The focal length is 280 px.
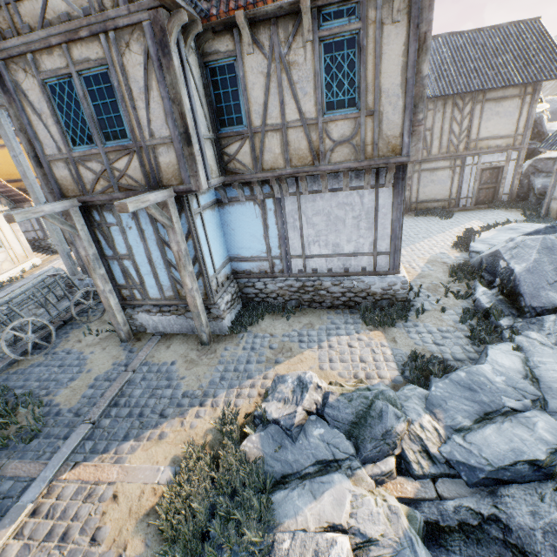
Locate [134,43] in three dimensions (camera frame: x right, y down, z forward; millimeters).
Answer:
(-2608, -4263, 5043)

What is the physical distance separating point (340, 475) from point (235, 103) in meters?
7.35

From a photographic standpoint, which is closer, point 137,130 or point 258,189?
point 137,130

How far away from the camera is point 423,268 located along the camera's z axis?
10133 millimetres

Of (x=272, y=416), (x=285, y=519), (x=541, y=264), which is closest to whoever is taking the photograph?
(x=285, y=519)

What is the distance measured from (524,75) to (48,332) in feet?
73.6

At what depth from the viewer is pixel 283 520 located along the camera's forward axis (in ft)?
12.0

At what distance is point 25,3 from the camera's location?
16.8 ft

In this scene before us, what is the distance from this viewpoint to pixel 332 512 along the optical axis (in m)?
3.64

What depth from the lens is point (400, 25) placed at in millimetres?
5105

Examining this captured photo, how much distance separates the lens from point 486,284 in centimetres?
822

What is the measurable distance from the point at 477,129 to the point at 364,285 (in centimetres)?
1283

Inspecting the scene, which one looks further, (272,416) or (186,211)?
(186,211)

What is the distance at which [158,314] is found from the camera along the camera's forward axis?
8117 millimetres

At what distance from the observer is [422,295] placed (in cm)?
854

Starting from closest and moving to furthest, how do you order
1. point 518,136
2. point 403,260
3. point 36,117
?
1. point 36,117
2. point 403,260
3. point 518,136

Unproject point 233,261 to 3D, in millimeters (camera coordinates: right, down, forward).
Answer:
(-1397, -529, 8680)

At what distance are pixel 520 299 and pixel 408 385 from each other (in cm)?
419

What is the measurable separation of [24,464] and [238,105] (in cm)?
824

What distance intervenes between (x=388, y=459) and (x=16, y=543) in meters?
5.55

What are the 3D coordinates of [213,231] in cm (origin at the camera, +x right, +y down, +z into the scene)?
(-179, -129, 770)

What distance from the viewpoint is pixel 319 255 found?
8.00 m

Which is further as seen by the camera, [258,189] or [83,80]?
[258,189]
